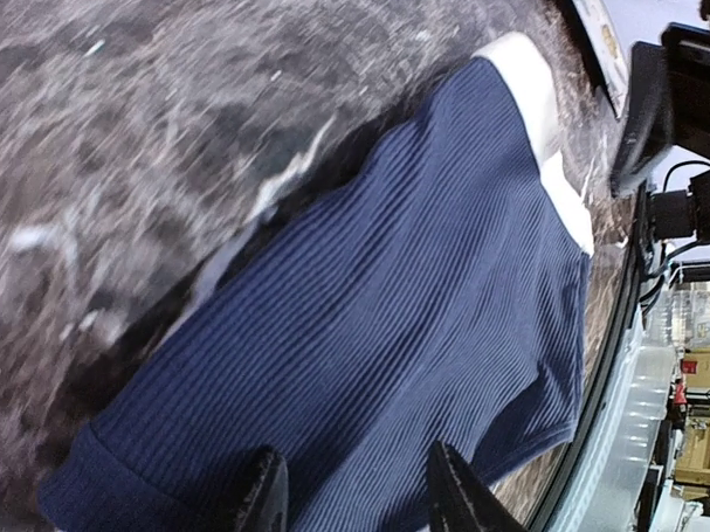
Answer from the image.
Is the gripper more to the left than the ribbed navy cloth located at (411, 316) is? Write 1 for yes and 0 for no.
1

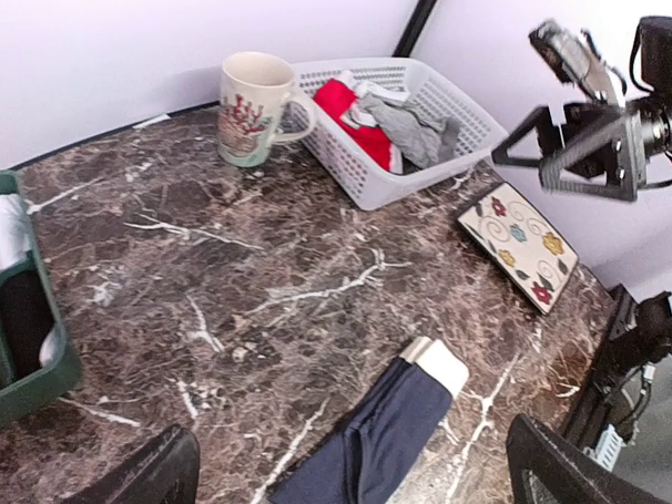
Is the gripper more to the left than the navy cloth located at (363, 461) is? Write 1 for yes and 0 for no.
1

